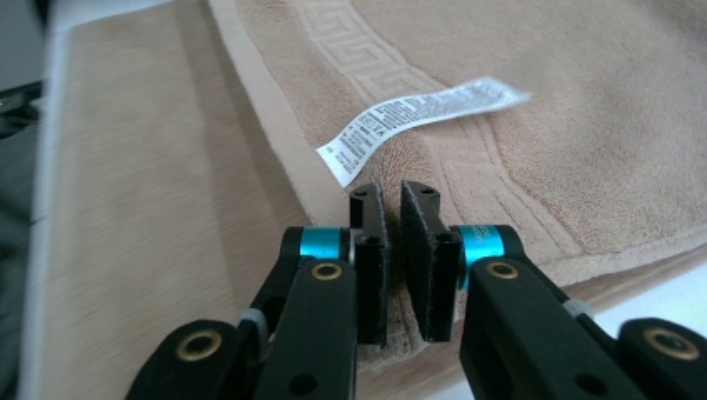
| nearer to lens (the towel near 541,100 / pixel 439,322) | pixel 439,322 |
| distance camera to the label near 417,114 (cm) | 18.7 |
| farther object (pixel 267,184 | pixel 325,214) | pixel 267,184 |
| depth of pixel 701,200 (cm) | 16.6 |
